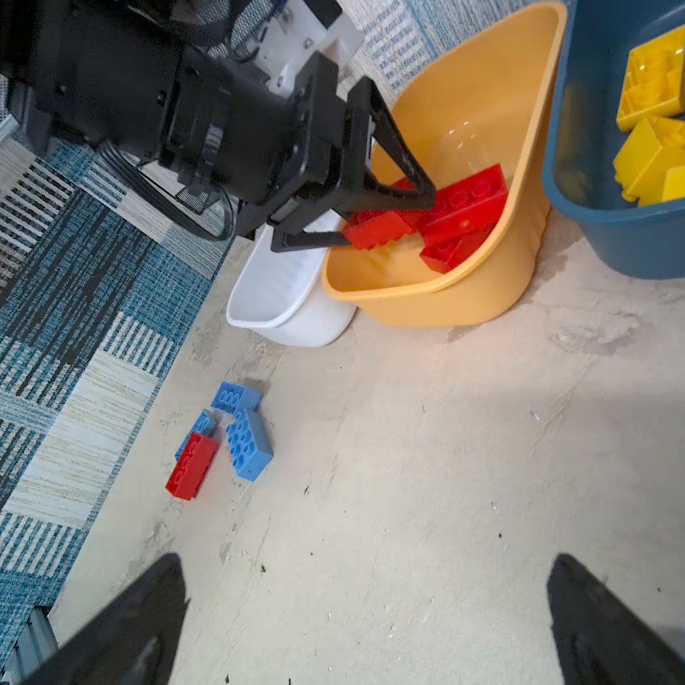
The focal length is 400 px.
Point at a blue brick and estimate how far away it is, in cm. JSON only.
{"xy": [249, 443], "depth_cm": 37.8}
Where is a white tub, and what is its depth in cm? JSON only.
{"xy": [308, 320], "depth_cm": 35.6}
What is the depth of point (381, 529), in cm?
26.1
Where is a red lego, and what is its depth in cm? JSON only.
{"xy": [189, 473], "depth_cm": 43.0}
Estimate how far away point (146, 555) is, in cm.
45.1
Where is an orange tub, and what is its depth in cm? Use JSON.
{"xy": [470, 112], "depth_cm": 38.4}
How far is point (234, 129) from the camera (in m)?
0.198
